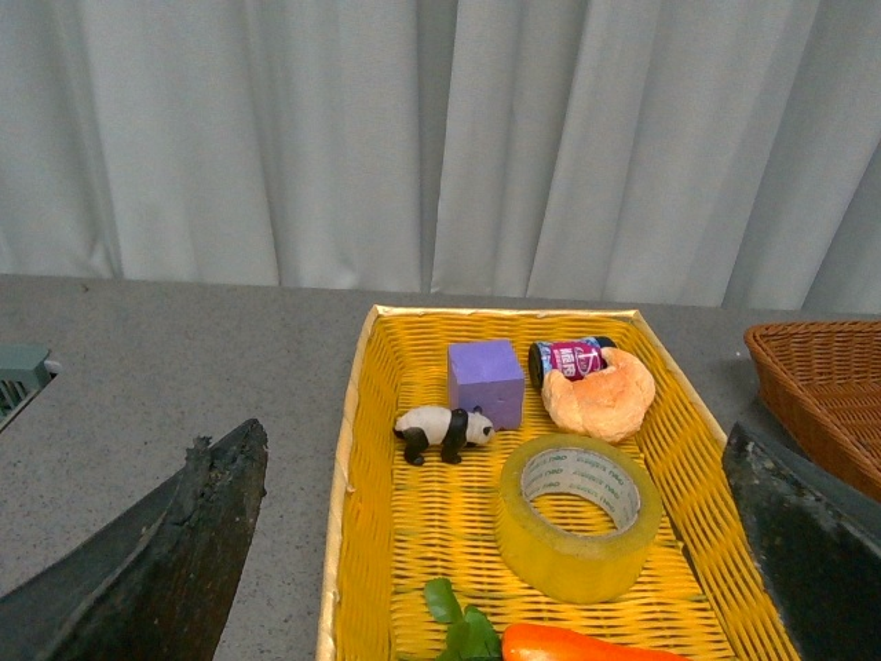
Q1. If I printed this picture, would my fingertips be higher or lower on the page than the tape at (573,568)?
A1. higher

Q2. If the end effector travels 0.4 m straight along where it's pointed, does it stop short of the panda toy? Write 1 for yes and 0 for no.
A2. 0

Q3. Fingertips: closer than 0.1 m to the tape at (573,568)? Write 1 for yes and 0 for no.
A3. 0

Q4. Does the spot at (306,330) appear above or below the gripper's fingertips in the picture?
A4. above

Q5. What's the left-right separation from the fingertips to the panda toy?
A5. left 0.020 m

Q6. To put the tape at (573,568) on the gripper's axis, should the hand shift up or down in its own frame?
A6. down

